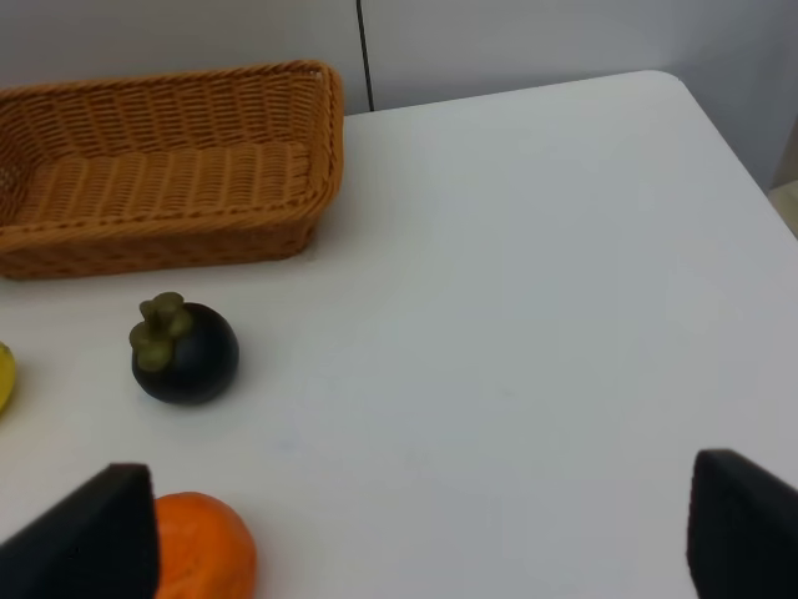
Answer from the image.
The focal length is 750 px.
Prompt: For a two-finger grasp, how wide is the mangosteen?
Response: Approximately 6.5 cm.

Prompt: For the log: distance between the tan basket at (x=190, y=169) and the mangosteen at (x=183, y=343)?
Response: I get 24.9 cm.

